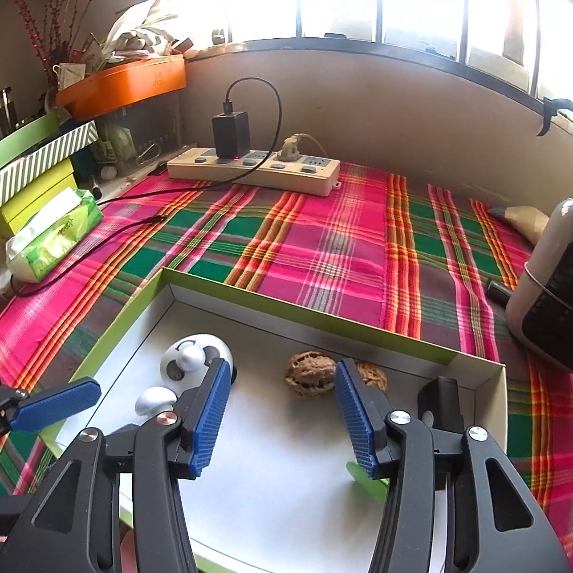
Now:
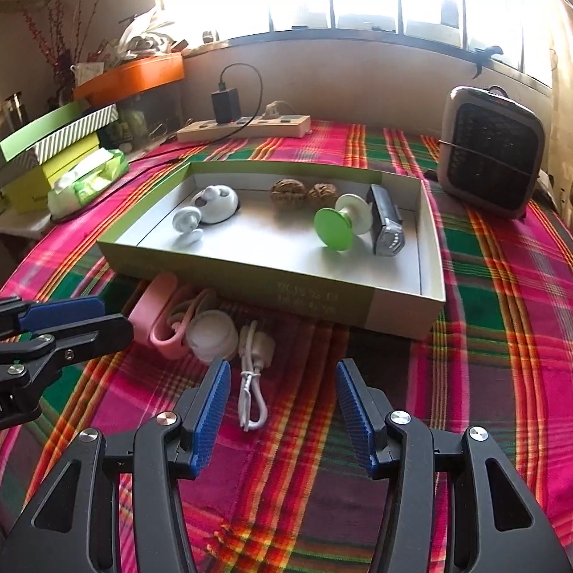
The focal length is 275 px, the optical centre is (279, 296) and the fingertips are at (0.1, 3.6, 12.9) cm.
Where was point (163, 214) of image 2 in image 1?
[126, 355]
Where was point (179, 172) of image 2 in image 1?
[146, 286]
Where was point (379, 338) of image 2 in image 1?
out of view
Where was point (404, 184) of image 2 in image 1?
[476, 364]
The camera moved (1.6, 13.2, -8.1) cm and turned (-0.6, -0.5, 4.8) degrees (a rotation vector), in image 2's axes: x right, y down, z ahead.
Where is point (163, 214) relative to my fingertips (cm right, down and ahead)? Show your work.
Match in image 1: (126, 355)
Lens distortion: too large to triangulate
Depth: about 24.9 cm
Right of the camera: about -11.6 cm
Down from the camera: about -8.2 cm
From the fingertips = (right, down, depth) - fingertips = (-11.6, -8.2, 24.9) - (0.1, 3.6, 12.9) = (-11.7, -11.8, 12.0) cm
Between the fingers? no
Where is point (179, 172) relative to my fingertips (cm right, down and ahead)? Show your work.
Match in image 1: (146, 286)
Lens distortion: too large to triangulate
Depth: about 25.3 cm
Right of the camera: about -10.5 cm
Down from the camera: about -12.9 cm
From the fingertips = (right, down, depth) - fingertips = (-10.5, -12.9, 25.3) - (0.1, 3.6, 12.9) = (-10.6, -16.5, 12.4) cm
Between the fingers? no
